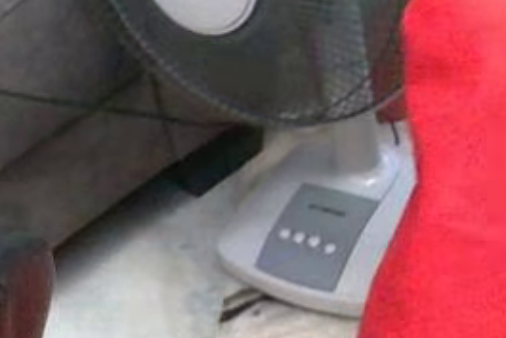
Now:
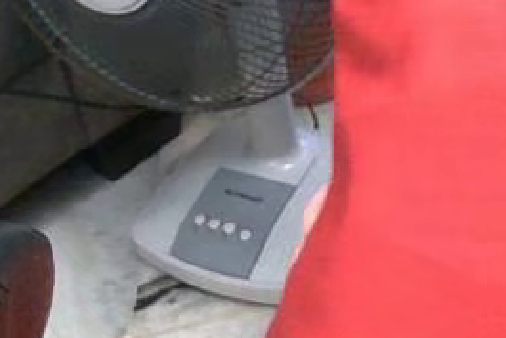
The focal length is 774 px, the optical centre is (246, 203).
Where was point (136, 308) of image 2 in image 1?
[222, 319]
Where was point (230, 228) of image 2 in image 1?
[314, 241]
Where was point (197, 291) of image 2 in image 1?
[282, 303]
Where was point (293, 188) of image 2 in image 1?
[376, 202]
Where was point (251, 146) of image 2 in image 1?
[334, 161]
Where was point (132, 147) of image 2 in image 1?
[216, 164]
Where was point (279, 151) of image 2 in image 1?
[362, 167]
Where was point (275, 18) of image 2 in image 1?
[367, 35]
